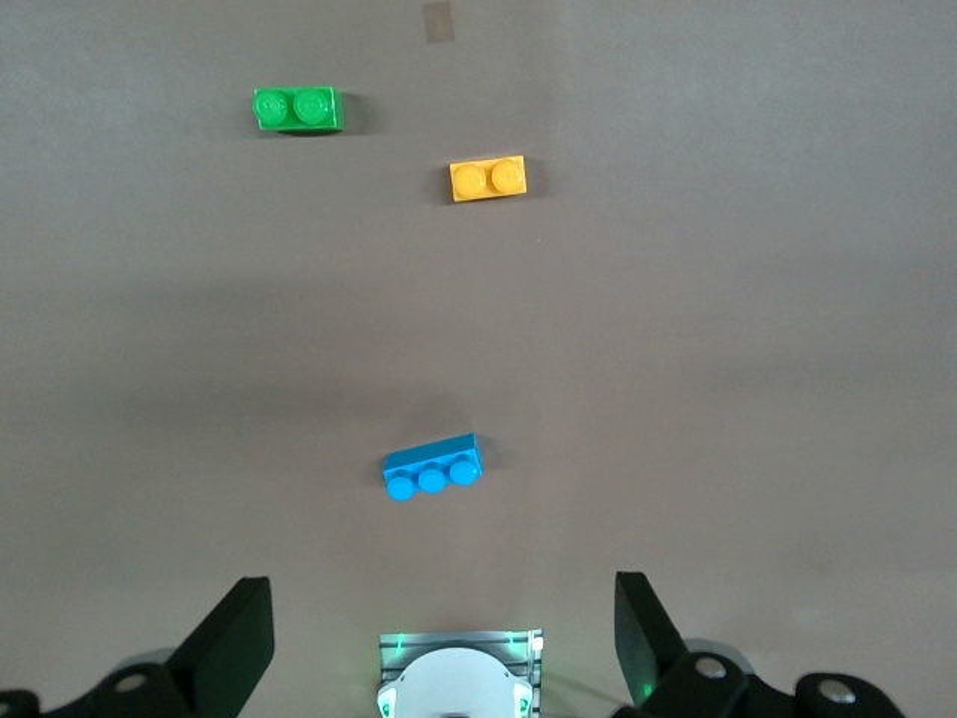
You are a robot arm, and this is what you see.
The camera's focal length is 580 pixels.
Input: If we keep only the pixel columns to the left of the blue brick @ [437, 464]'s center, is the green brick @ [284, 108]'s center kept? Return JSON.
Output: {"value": "yes"}
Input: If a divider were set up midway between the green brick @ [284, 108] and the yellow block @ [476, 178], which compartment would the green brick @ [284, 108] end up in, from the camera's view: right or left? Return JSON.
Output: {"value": "left"}
